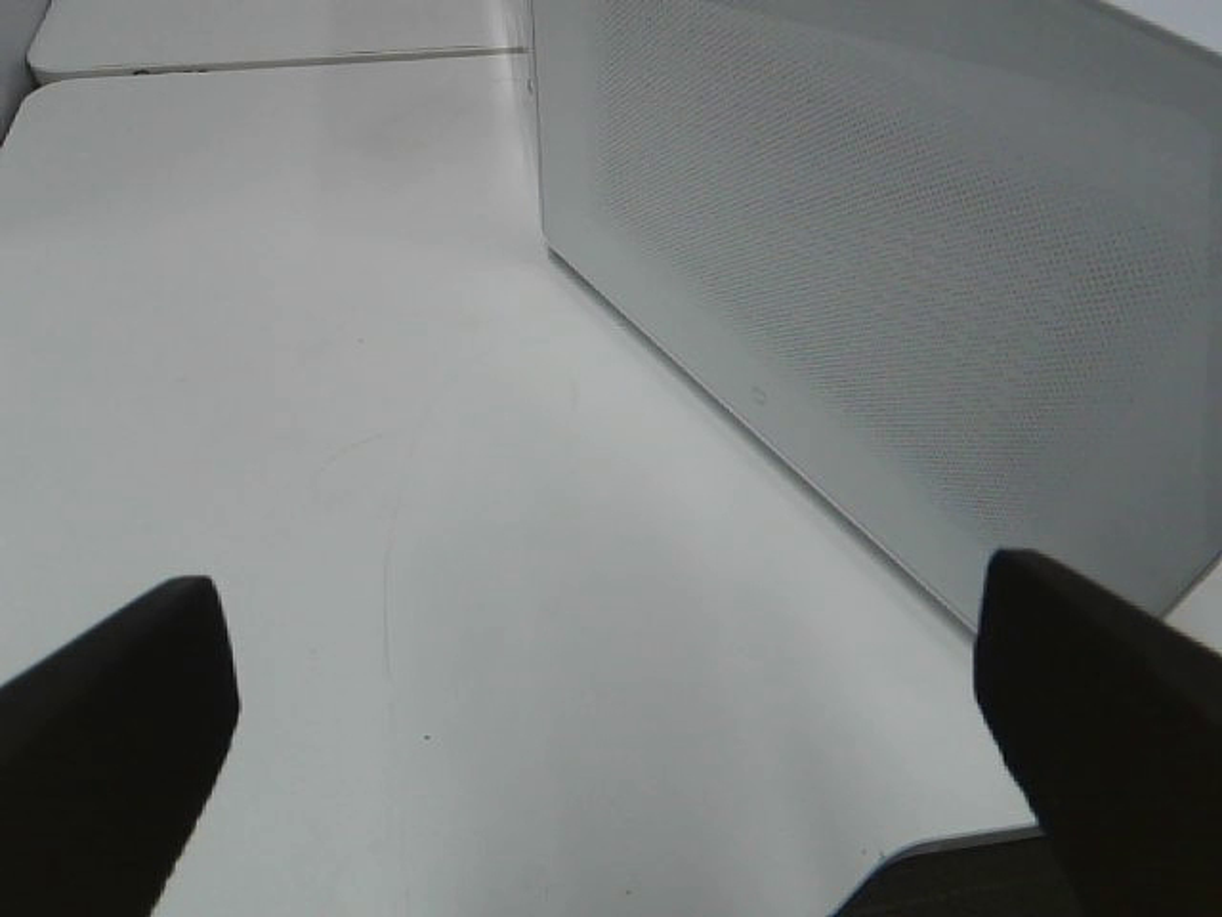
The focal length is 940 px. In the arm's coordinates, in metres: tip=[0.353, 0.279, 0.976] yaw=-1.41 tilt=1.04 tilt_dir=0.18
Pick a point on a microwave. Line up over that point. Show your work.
Microwave: at (919, 230)
Where the gripper would land: below the picture
Gap right in the picture ≈ 0.101 m
Gap up in the picture ≈ 0.189 m
Picture right, in the arm's axes = (cos(yaw), sin(yaw)) = (cos(-1.41), sin(-1.41)) = (0.160, -0.987)
Picture up, in the arm's axes = (-sin(yaw), cos(yaw)) = (0.987, 0.160)
Move = gap right × picture right + gap up × picture up = 0.101 × (0.160, -0.987) + 0.189 × (0.987, 0.160) = (0.203, -0.069) m
Target = tip + move = (0.353, 0.279) + (0.203, -0.069) = (0.556, 0.210) m
Distance to move = √(0.203² + (-0.069)²) = 0.214 m
Already lined up (within 0.02 m)? 0.214 ≥ 0.02, so no
